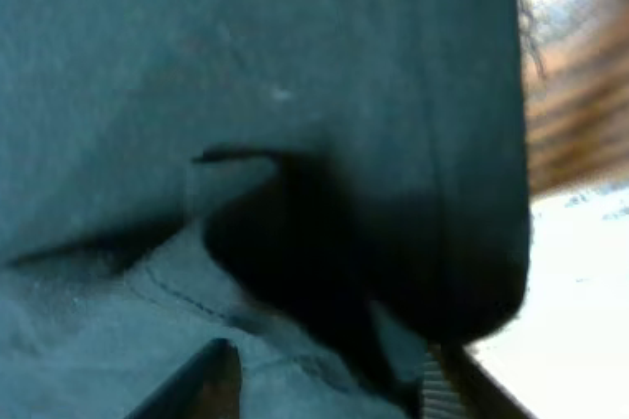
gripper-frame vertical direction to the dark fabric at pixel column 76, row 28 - up
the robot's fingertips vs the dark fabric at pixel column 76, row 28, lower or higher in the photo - lower
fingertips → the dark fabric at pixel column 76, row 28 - 8 cm
